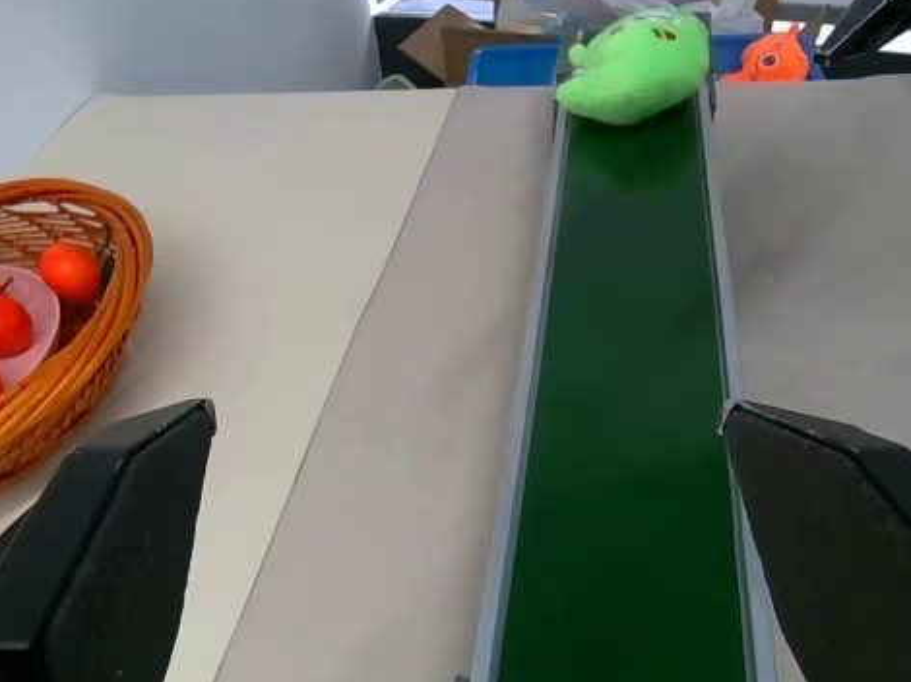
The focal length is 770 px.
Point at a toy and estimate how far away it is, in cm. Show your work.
Pixel: (644, 64)
Endpoints: (563, 104), (705, 33)
Apparent size = √((705 − 563)² + (104 − 33)²) = 159 px
True size ≈ 10.0 cm
Depth = focal length × true size / apparent size = 770 × 10.0 / 159 = 48.4 cm
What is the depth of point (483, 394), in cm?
41.8
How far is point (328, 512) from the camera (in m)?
0.38
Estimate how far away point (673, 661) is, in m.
0.24
